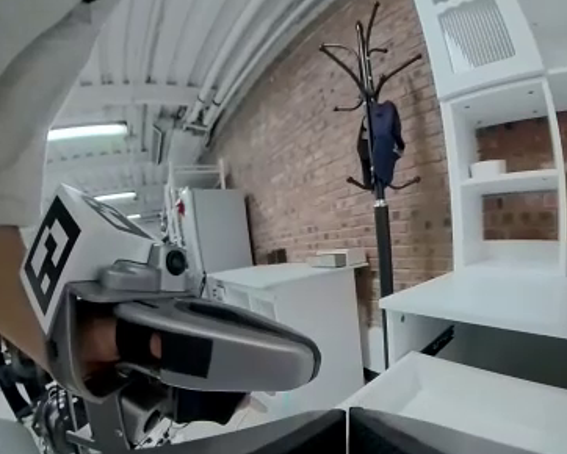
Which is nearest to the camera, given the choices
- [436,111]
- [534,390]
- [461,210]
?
[534,390]

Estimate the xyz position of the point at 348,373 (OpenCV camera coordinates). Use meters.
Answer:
(0.339, 0.820, 1.119)

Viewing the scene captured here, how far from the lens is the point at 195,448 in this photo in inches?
2.29

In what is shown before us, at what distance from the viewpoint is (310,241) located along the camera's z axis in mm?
1834

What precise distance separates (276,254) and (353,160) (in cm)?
127.5

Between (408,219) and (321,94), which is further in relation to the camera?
(321,94)

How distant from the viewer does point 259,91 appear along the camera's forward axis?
252.1 centimetres

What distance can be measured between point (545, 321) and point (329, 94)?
1709 millimetres

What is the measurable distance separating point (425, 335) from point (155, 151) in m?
5.345

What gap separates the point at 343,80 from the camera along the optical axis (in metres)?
1.420

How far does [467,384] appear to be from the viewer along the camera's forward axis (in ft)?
0.834

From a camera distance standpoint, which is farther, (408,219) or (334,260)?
(334,260)

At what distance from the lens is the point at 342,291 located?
3.755 feet

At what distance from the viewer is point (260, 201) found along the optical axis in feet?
8.578

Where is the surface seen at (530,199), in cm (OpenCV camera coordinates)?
(83.5, -16.1, 56.3)

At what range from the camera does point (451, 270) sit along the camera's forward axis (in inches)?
33.27

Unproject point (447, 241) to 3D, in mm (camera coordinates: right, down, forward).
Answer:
(704, 33, 874)

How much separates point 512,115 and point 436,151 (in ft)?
1.194

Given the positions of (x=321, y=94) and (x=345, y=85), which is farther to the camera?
(x=321, y=94)

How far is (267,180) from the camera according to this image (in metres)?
2.447

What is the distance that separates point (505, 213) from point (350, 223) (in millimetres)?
885

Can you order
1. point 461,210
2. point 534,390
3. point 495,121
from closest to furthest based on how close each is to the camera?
1. point 534,390
2. point 461,210
3. point 495,121

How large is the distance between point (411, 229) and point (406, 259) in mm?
154
